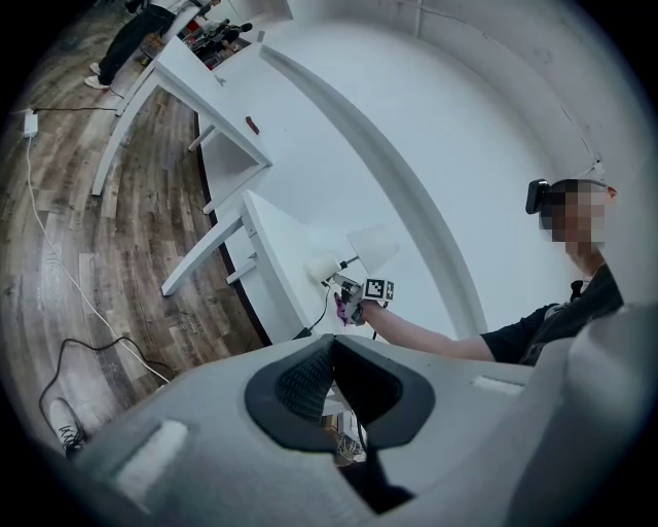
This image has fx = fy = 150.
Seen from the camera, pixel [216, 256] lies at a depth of 1.05 m.
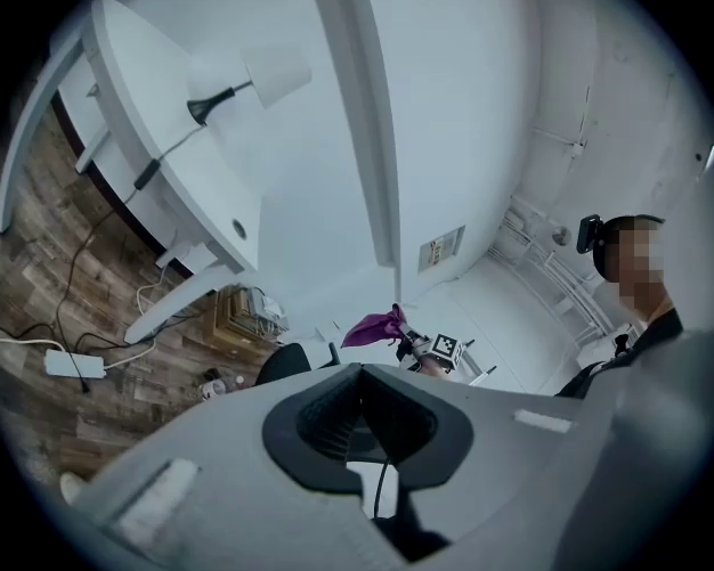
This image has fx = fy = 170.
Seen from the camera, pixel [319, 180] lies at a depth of 0.81 m.
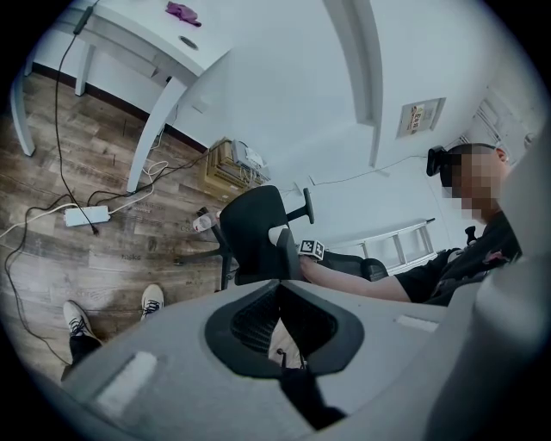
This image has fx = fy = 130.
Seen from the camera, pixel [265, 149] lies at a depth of 1.08 m.
